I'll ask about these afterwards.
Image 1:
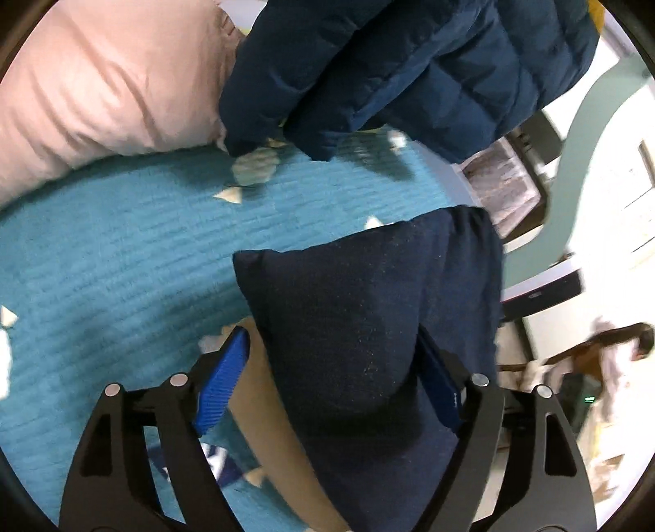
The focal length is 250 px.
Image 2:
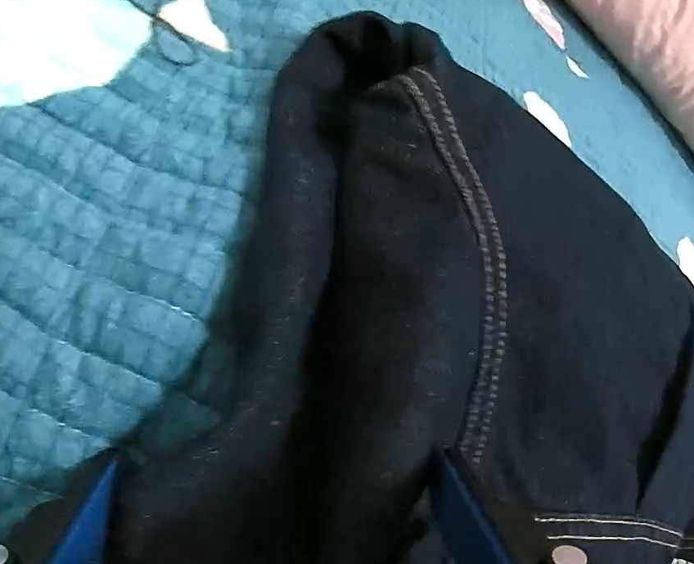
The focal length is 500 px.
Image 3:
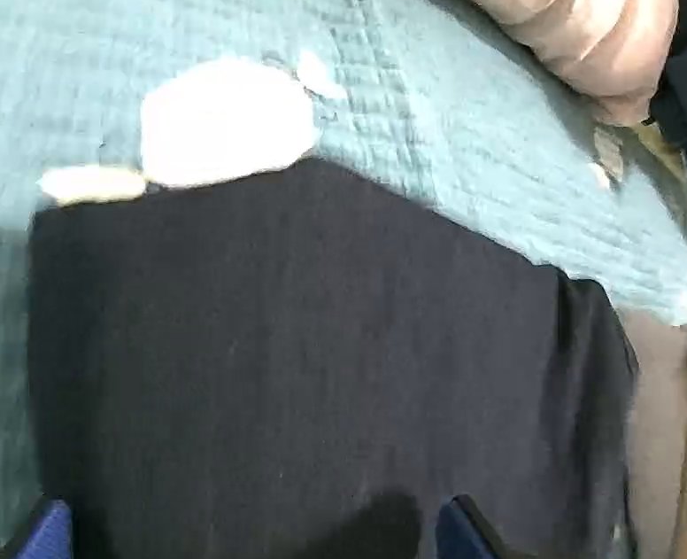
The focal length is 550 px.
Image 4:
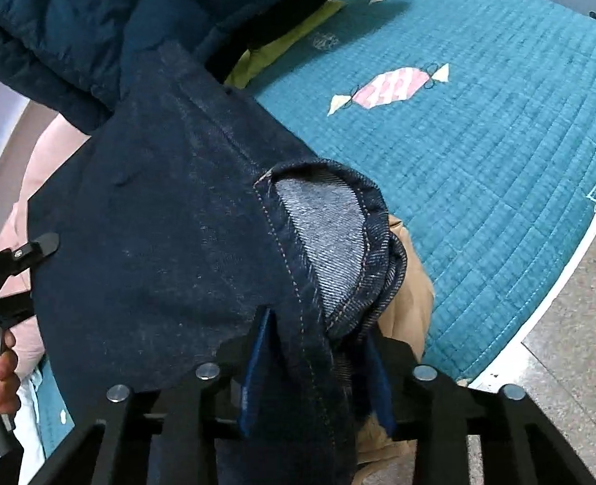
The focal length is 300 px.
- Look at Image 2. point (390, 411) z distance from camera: 4.0 inches.
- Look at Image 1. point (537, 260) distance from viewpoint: 21.6 inches.
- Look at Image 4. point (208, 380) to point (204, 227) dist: 3.6 inches.
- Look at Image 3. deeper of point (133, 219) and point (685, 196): Point (685, 196).
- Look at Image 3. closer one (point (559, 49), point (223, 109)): Point (223, 109).
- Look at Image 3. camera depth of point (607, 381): 9.2 inches.
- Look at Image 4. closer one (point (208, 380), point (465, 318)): Point (208, 380).
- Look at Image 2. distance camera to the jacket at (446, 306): 4.5 inches.
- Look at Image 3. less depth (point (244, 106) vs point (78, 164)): Point (78, 164).
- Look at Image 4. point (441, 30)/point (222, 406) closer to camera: Point (222, 406).
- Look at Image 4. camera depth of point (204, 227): 5.9 inches.
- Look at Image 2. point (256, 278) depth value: 4.7 inches.
